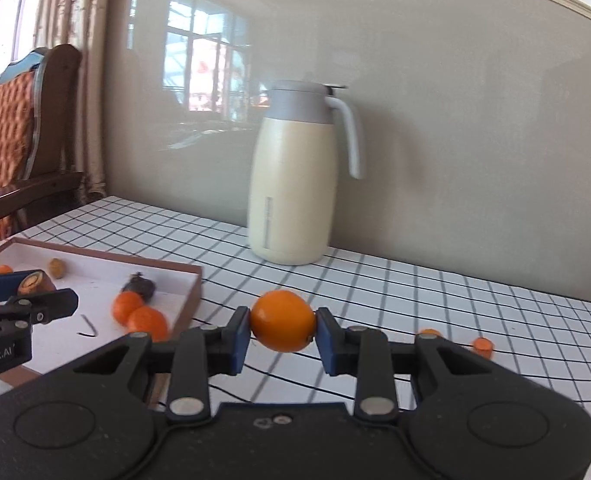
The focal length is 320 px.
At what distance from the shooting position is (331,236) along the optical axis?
601 mm

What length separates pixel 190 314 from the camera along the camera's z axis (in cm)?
33.4

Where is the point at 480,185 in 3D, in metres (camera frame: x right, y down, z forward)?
(0.318, -0.093, 0.483)

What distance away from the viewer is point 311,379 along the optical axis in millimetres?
289

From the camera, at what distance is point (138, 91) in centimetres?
63.5

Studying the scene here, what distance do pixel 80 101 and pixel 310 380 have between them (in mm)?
812

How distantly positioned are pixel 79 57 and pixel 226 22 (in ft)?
1.360

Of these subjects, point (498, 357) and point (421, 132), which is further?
point (421, 132)

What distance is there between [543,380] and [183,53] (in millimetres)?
832

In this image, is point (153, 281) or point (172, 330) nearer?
point (172, 330)

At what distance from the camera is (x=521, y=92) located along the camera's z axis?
403mm

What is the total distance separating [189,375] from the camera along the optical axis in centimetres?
6.7

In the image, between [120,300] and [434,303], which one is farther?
[434,303]

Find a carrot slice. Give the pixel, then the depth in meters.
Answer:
(482, 344), 0.311 meters

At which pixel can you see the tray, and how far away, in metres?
(193, 290), 0.341 metres

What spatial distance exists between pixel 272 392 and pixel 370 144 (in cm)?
42.2

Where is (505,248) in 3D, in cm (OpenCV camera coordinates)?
(38.4, 1.5, 49.8)

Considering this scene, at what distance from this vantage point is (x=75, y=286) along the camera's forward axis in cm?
35.7

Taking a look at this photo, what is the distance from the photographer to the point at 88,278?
1.234ft
